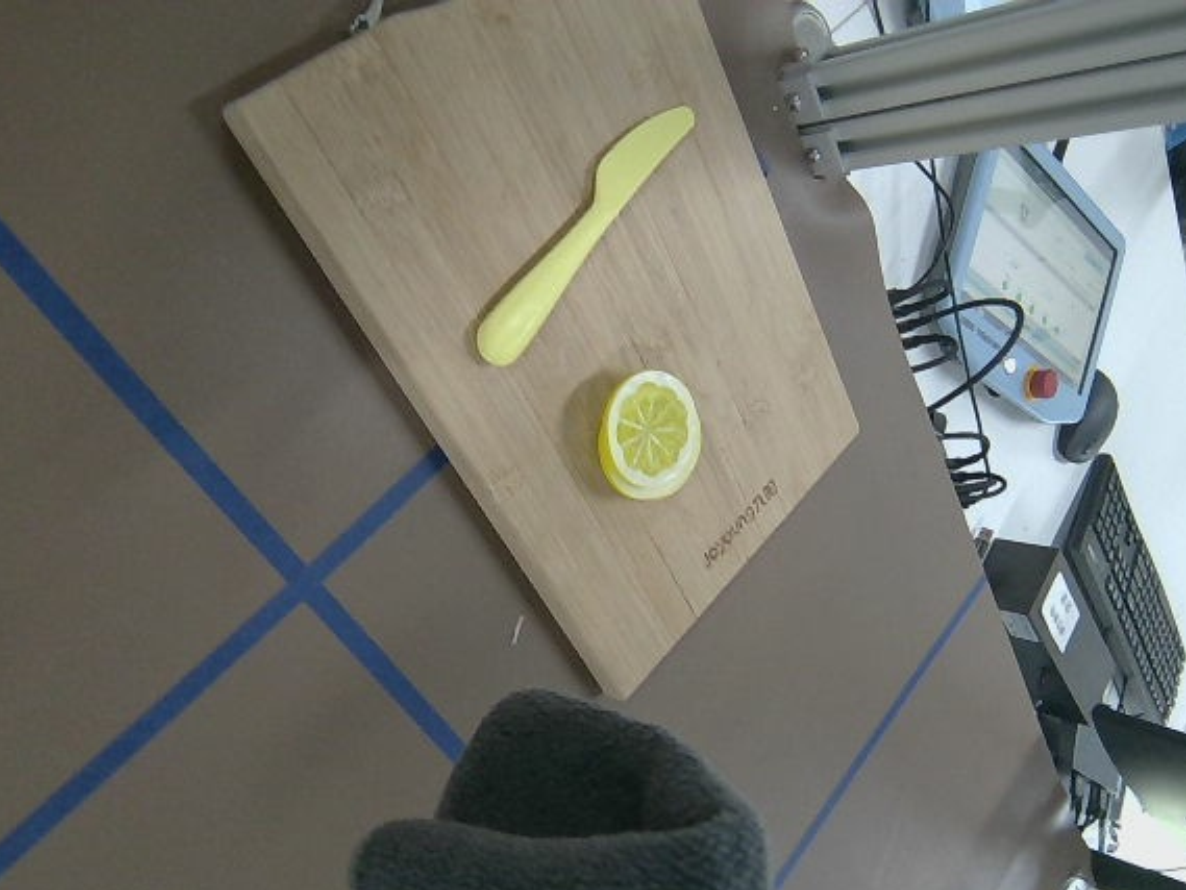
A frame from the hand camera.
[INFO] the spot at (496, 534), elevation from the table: 0.0 cm
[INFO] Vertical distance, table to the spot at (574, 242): 2.1 cm
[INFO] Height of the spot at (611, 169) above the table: 1.9 cm
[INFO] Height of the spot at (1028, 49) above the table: 14.5 cm
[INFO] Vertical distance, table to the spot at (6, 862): 0.0 cm
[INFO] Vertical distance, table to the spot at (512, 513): 1.5 cm
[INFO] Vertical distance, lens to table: 38.4 cm
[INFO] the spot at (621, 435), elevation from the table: 3.4 cm
